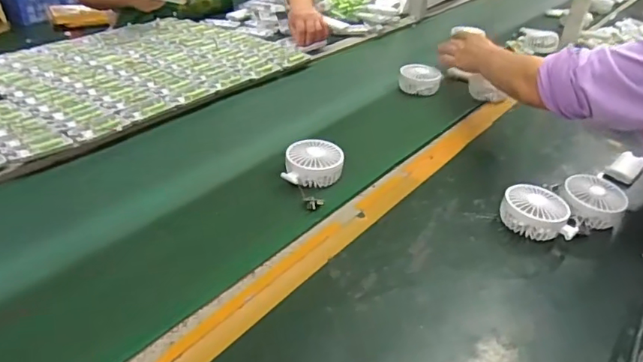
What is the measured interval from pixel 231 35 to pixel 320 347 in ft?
3.114

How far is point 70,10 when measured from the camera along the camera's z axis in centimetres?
197.5

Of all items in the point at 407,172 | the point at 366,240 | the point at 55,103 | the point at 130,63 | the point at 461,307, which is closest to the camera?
the point at 461,307

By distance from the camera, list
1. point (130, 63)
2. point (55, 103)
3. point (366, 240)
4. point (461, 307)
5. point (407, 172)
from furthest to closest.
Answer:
point (130, 63)
point (55, 103)
point (407, 172)
point (366, 240)
point (461, 307)

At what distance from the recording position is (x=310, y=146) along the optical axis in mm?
817

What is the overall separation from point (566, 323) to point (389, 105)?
61.0 cm

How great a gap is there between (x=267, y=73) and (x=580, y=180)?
65.8 centimetres

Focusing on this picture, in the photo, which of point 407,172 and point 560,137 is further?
point 560,137

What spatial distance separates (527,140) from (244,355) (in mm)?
670

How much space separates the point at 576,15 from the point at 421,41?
1.371 ft

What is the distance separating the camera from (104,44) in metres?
1.197

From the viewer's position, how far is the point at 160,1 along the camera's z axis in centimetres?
121.0

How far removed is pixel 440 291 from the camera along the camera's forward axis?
0.627 metres

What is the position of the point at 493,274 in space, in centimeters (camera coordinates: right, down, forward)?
(21.8, 11.9, 66.5)

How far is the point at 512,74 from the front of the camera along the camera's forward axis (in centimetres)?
88.2

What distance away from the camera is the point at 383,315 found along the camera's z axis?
0.593 m

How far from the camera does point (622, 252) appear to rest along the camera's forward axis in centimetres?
72.4

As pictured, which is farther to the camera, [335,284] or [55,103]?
[55,103]

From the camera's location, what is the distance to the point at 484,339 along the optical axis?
22.61 inches

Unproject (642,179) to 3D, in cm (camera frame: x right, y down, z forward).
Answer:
(51.6, -0.2, 84.4)

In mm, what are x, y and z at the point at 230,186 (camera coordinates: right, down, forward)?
(-129, 9, 751)

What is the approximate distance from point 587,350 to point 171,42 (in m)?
1.051
